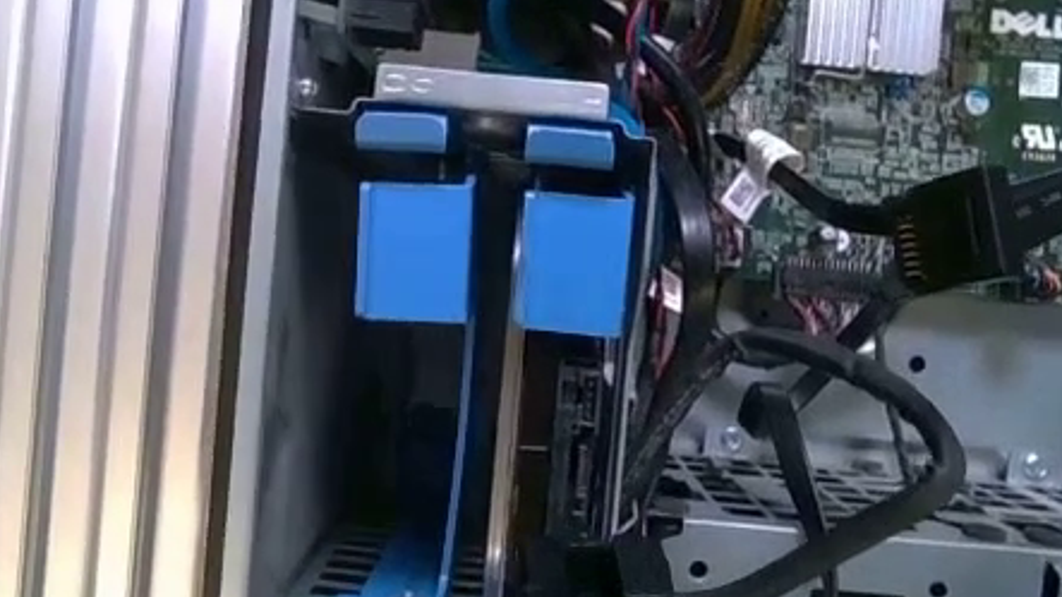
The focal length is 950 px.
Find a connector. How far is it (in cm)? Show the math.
Location: (955, 224)
Endpoints: (943, 176), (965, 284)
Size in pixels = √((965 - 943)² + (284 - 176)²) = 110 px
Actual size ≈ 1.4 cm
Depth = focal length · actual size / size in pixels = 950 · 1.4 / 110 = 12.1 cm
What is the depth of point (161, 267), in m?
0.335
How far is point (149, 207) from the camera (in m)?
0.334
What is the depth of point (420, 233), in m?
0.177
